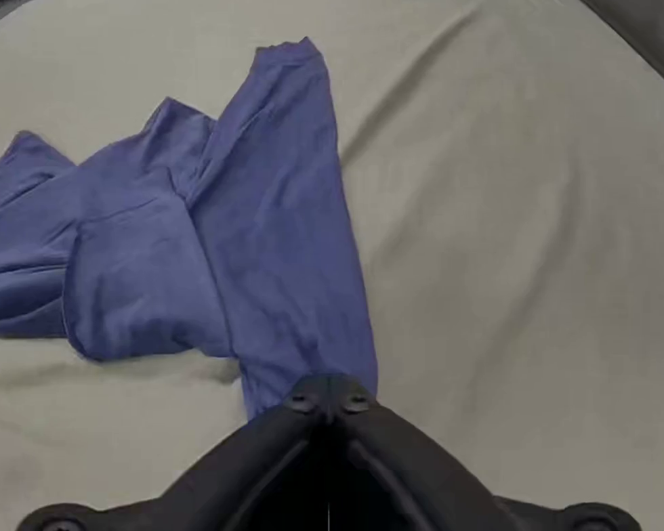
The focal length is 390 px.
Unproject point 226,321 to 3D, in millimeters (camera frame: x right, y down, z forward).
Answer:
(-73, 40, 262)

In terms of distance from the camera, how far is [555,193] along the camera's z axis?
12.44 inches

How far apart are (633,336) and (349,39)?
51.2 centimetres

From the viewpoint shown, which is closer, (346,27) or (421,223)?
(421,223)

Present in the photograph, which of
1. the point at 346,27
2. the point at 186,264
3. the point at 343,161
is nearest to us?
the point at 186,264

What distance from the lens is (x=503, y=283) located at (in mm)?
272

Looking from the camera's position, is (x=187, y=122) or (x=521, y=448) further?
(x=187, y=122)

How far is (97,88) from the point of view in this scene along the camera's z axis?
47.3 centimetres

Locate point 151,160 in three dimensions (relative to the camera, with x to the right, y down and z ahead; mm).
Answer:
(-184, -103, 353)

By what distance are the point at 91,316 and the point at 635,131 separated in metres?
0.610

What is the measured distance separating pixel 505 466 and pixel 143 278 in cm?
28.6

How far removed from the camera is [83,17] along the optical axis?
0.717m

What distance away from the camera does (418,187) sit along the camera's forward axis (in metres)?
0.328

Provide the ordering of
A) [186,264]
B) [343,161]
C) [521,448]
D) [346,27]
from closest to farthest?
[521,448], [186,264], [343,161], [346,27]

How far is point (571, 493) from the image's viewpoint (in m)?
0.187

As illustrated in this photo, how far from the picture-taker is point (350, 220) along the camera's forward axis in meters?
0.310

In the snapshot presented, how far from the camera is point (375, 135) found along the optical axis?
0.368m

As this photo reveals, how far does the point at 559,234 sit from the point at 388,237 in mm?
149

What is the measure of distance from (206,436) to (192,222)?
0.558 ft

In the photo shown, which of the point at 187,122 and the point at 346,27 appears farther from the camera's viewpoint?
the point at 346,27

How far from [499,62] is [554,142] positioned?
0.176 metres

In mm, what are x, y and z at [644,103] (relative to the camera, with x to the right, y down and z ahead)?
(452, -213, 398)

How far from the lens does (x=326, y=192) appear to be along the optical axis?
0.318 metres
